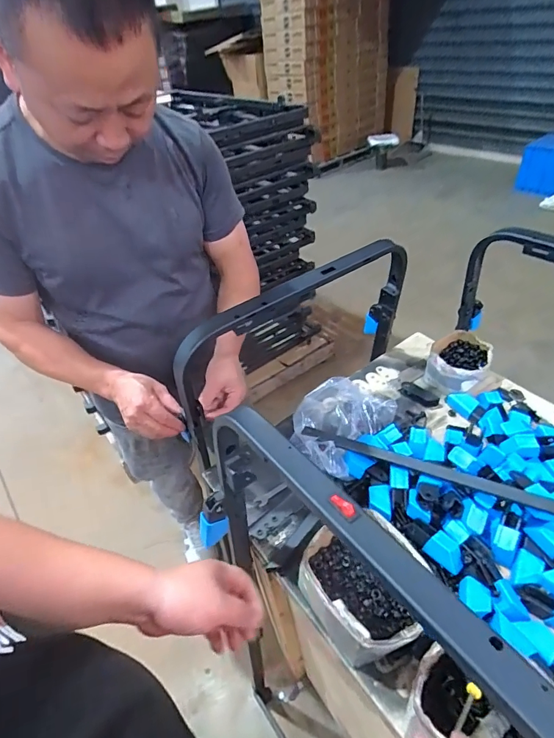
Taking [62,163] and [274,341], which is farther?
[274,341]

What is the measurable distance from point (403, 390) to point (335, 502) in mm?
608

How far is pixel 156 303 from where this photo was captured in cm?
76.6

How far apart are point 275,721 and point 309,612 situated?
822mm

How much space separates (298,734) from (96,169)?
4.651ft

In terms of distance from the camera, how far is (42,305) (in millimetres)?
736

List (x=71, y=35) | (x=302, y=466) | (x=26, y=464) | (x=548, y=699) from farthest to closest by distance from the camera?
1. (x=26, y=464)
2. (x=71, y=35)
3. (x=302, y=466)
4. (x=548, y=699)

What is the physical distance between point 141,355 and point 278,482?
14.31 inches

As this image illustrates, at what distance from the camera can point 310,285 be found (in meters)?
0.68

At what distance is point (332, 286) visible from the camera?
8.502 ft

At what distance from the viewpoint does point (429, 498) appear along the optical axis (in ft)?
2.07

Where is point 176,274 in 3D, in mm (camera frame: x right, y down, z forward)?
(-185, -173, 763)

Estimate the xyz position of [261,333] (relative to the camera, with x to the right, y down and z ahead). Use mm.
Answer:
(-76, -172, 2039)

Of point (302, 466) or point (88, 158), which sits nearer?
point (302, 466)

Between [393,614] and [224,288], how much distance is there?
0.67 meters

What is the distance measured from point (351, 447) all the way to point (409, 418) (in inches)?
6.72

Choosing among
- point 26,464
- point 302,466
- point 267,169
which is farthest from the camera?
point 26,464

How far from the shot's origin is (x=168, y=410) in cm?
70.5

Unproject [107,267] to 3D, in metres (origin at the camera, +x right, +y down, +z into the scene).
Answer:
(-0.284, -0.170, 0.695)

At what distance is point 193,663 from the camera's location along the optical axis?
3.994 ft

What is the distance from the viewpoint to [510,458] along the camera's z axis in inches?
27.59

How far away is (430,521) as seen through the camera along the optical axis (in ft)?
2.10

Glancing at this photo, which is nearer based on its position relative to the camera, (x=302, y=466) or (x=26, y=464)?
(x=302, y=466)
